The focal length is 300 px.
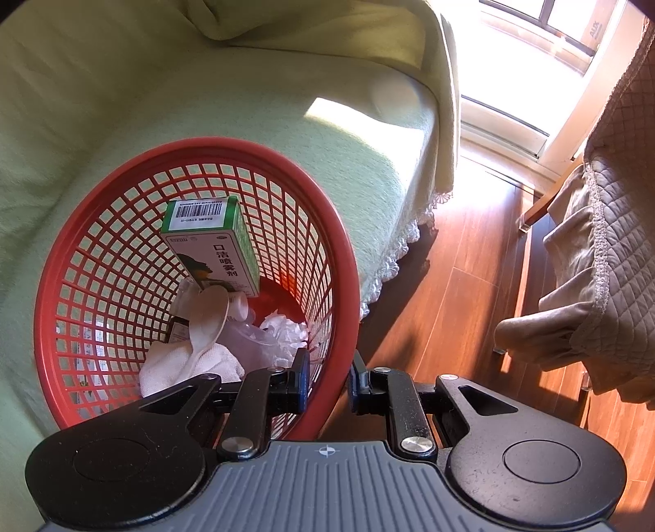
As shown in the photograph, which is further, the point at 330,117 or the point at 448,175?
the point at 448,175

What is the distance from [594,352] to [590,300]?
0.110 meters

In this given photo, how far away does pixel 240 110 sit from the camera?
0.394 m

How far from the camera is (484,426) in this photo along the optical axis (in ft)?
0.206

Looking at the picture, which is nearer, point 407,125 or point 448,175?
point 407,125

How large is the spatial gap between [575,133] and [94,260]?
4.087 ft

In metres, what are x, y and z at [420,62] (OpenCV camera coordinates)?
(0.149, -0.366, 0.414)

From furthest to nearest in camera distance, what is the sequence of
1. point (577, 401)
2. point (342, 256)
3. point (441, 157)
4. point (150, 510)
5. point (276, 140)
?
point (577, 401)
point (441, 157)
point (276, 140)
point (342, 256)
point (150, 510)

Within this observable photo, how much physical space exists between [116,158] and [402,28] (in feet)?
1.578

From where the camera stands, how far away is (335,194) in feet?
1.194

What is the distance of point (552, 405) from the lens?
761 mm

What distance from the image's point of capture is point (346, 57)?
43.5 cm

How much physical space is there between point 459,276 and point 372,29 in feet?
2.136

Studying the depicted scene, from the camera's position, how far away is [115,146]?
0.370 metres

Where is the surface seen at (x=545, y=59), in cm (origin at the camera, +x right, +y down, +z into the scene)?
(64.9, -67.8, 59.6)

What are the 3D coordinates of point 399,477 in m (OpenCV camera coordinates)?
(0.013, 0.037, 0.051)

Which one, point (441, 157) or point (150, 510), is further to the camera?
point (441, 157)

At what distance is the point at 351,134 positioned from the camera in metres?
0.388

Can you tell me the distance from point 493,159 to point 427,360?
744 millimetres

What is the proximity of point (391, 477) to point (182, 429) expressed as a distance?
47mm

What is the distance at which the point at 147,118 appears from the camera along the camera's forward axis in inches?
15.42

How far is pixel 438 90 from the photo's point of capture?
0.447m

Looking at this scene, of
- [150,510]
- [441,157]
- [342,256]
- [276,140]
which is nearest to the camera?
[150,510]
